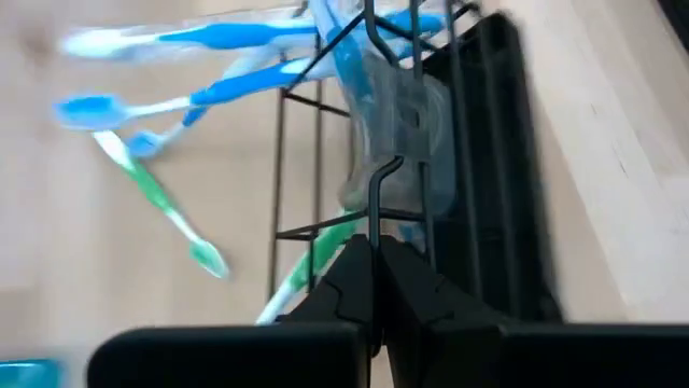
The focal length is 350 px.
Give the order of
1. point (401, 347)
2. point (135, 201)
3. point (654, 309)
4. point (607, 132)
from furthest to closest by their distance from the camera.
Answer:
point (135, 201), point (607, 132), point (654, 309), point (401, 347)

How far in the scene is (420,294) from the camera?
2.69 inches

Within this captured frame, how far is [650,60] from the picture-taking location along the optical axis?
23.2 cm

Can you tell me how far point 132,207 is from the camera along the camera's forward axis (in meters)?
0.259

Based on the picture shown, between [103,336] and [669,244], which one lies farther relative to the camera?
[103,336]

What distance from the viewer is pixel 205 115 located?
27.0 centimetres

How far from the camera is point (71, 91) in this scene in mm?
294

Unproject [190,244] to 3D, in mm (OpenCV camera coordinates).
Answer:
(-108, 38, 245)

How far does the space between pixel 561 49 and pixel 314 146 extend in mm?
187

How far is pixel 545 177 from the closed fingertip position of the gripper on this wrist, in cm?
16.8

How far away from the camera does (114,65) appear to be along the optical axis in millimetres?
295

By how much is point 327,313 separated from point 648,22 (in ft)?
1.018

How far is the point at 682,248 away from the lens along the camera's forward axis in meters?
0.203

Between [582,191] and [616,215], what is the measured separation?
0.075 feet

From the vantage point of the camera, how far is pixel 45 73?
0.993 ft

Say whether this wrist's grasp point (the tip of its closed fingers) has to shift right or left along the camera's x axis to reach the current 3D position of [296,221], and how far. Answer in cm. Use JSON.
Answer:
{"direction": "left", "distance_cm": 4.2}

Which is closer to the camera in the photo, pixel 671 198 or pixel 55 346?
pixel 671 198

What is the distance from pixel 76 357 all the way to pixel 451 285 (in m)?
0.278

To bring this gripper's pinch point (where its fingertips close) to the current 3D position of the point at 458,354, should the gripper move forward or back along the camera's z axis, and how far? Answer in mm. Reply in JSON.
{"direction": "back", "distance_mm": 59}

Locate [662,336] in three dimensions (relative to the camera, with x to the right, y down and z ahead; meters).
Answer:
(0.032, 0.015, 0.035)

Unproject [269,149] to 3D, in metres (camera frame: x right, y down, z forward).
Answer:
(-0.054, -0.030, 0.256)

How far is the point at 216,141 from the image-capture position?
0.863 feet

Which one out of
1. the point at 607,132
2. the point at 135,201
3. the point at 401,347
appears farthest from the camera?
the point at 135,201

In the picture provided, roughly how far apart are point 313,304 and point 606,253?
219 mm

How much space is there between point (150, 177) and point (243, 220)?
0.275ft

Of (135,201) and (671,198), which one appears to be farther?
(135,201)

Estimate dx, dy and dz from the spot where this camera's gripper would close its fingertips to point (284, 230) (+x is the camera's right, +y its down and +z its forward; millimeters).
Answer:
(-50, 8, 129)
